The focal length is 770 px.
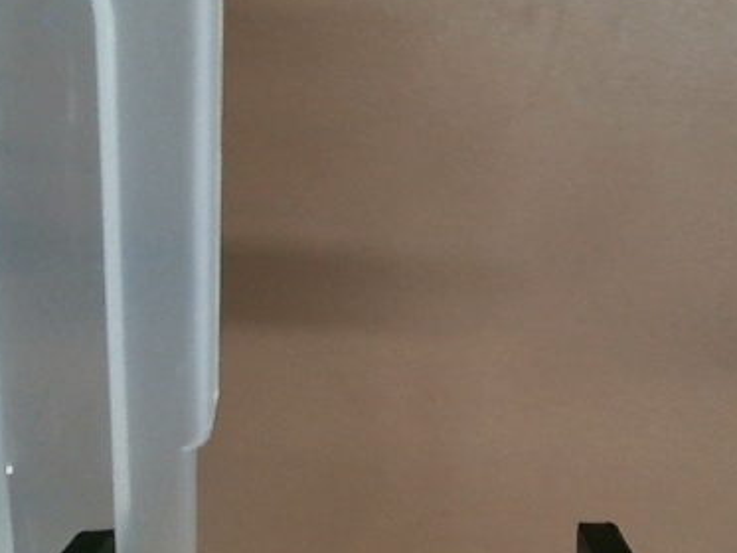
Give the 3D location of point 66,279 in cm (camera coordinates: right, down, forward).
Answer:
(-9.7, 0.1, 25.0)

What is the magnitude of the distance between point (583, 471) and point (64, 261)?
0.230 meters

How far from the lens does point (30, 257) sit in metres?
0.247

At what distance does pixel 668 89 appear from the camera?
0.915ft

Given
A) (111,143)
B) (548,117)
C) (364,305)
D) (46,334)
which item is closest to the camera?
(111,143)

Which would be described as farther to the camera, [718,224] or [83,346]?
[718,224]

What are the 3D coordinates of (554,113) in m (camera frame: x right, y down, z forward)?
(0.070, -0.061, 0.283)

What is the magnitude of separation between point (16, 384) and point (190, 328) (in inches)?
5.74

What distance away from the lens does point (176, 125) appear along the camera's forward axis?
13.4 cm

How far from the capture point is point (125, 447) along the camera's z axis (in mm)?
144

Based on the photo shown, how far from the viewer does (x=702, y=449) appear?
33.0cm

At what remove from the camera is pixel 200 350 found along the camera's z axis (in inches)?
5.59

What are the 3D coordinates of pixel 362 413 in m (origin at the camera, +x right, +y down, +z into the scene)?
(-0.002, 0.058, 0.328)

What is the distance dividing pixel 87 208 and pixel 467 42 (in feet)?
0.470

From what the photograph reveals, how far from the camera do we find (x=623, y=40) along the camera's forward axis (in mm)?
274

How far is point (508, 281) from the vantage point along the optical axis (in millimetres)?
306

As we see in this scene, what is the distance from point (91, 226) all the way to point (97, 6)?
12.7 centimetres

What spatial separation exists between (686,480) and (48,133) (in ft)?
0.959

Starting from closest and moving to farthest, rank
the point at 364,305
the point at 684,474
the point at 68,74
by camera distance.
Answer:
1. the point at 68,74
2. the point at 364,305
3. the point at 684,474

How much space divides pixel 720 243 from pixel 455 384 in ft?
0.398

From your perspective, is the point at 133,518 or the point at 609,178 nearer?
the point at 133,518

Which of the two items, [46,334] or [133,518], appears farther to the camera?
[46,334]

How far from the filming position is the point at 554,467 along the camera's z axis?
0.335 m
